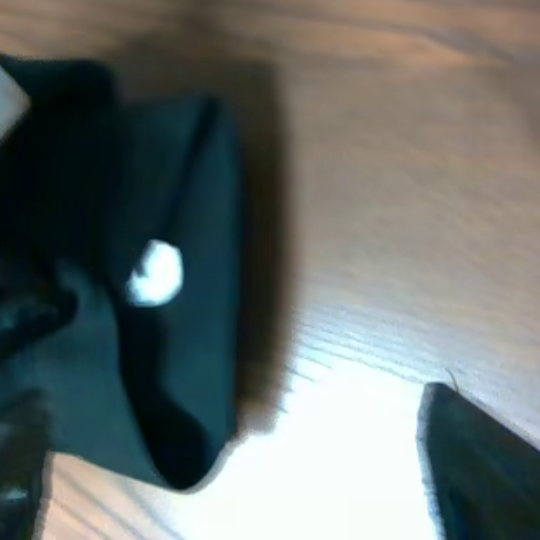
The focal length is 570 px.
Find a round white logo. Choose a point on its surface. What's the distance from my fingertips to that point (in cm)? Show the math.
Where the fingertips would meet: pixel (229, 432), depth ≈ 9.5 cm
Round white logo: pixel (153, 273), depth ≈ 26.6 cm
Ahead = object depth - fingertip depth = 26.6 - 9.5 = 17.1 cm
Right of the fingertips ≈ -3.6 cm
Down from the fingertips ≈ -1.2 cm
Straight-line distance = √(ahead² + right² + down²) = √(17.1² + (-3.6)² + (-1.2)²) = 17.5 cm
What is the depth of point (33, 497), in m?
0.087
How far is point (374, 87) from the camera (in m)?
0.256
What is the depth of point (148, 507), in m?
0.299
